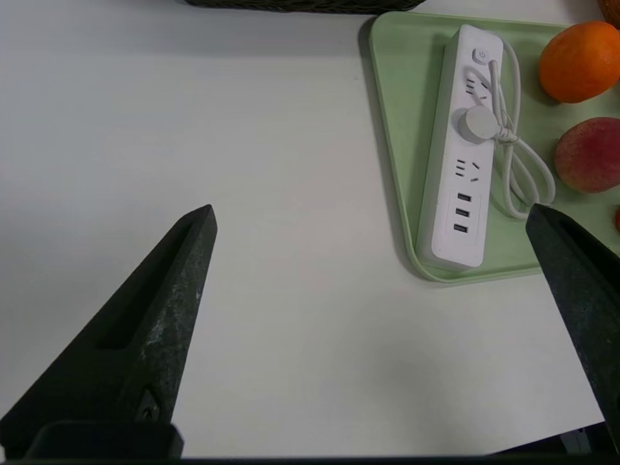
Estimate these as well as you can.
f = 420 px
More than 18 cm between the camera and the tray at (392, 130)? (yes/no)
Yes.
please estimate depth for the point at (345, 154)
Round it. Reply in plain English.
It's roughly 37 cm from the lens.
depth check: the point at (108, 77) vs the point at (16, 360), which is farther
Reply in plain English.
The point at (108, 77) is more distant.
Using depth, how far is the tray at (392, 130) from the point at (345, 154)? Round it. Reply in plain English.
5 cm
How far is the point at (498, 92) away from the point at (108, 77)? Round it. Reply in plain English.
I'd say 34 cm.
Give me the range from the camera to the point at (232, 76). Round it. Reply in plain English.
37 cm from the camera.
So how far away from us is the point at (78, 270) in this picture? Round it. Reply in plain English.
Depth: 31 cm.
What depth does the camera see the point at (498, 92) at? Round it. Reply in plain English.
The depth is 37 cm.
